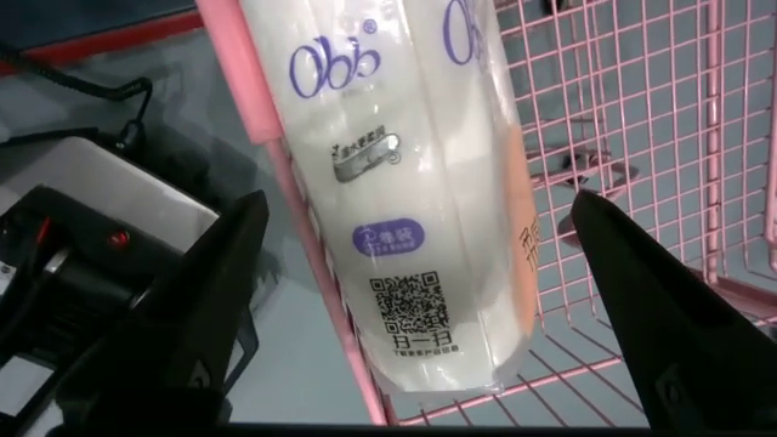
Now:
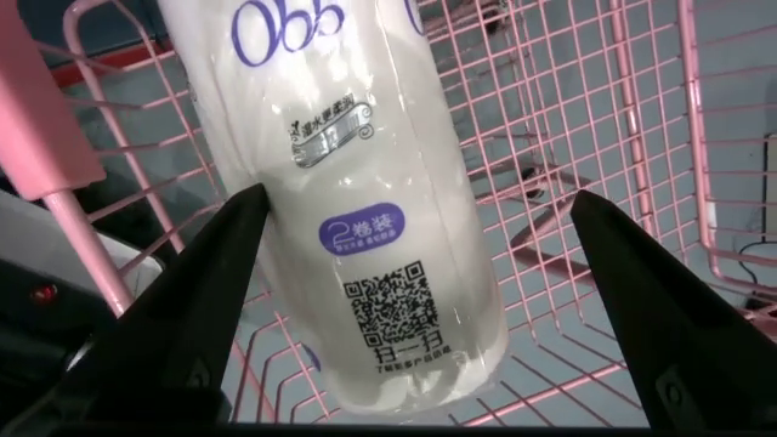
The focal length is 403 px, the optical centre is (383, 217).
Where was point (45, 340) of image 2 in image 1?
[115, 281]
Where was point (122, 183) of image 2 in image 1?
[182, 142]
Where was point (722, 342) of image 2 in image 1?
on the gripper
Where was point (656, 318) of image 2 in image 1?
on the gripper
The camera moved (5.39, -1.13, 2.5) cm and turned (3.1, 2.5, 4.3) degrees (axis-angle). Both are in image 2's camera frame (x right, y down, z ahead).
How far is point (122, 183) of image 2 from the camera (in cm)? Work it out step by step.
Match in image 1: (182, 142)
Lens distortion: small
Without the rotation = (182, 142) rotated by (-3.1, -2.5, -4.3) degrees = (157, 179)
Disparity in x = 157 - 122 = 35 px
Pixels from centre = 157 - 383 = -226 px
Depth = (focal length × move right - pixels from centre × move ahead) / disparity = (403 × 5.39 - (-226) × 2.5) / 35 = (2172.17 - (-565)) / 35 = 2737.17 / 35 = 78.2 cm
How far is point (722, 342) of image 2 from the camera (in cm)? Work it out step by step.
Match in image 1: it moves with the camera, so can't triangulate
Estimated depth ≈ 7.3 cm
